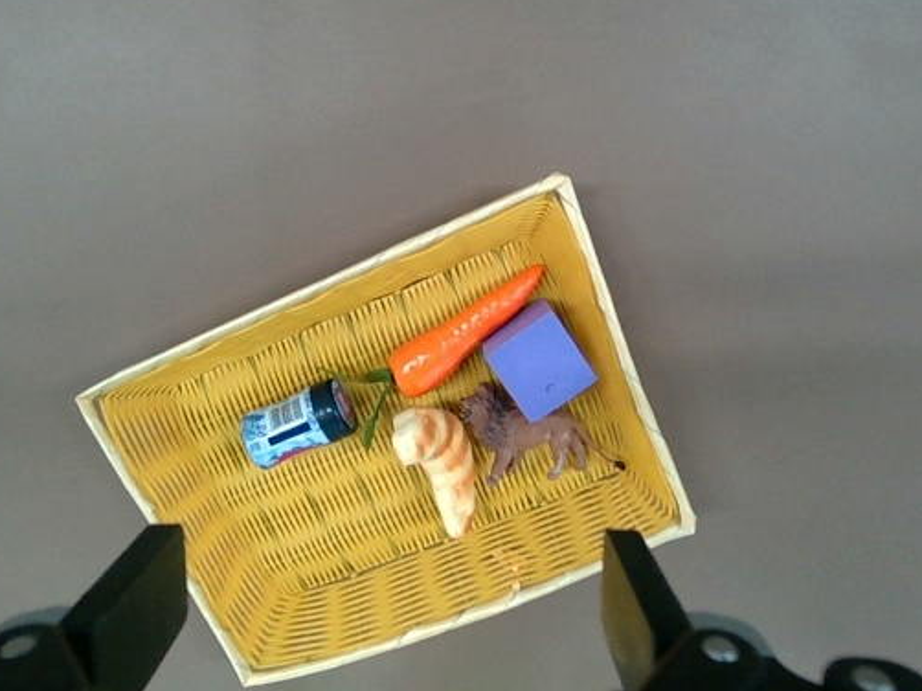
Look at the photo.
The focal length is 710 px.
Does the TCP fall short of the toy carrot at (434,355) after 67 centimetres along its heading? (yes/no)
no
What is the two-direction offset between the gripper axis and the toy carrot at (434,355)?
right 0.3 centimetres, then down 3.6 centimetres
